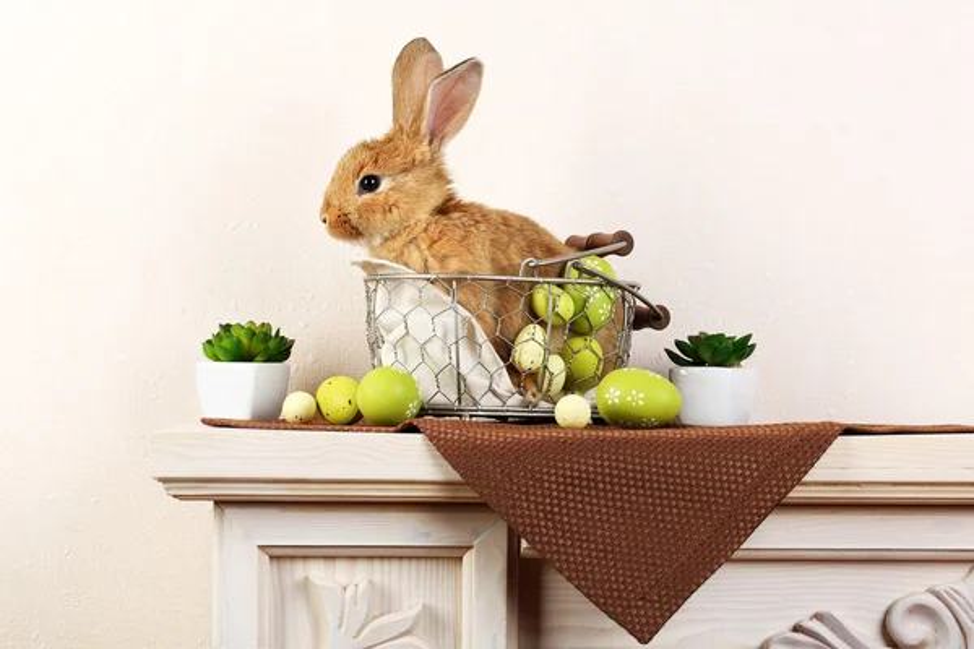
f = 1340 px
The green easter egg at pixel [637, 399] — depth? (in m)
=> ~0.895 meters.
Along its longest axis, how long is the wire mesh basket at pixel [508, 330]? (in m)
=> ~0.211 meters.
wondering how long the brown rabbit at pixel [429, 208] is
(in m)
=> ~0.264 meters.
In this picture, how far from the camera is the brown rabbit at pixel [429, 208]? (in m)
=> ~0.986 meters.
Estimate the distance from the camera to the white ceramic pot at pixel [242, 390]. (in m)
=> ~0.936 meters.
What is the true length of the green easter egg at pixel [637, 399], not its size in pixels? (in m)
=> ~0.058 meters.
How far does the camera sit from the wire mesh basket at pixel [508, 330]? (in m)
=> ~0.945 meters.
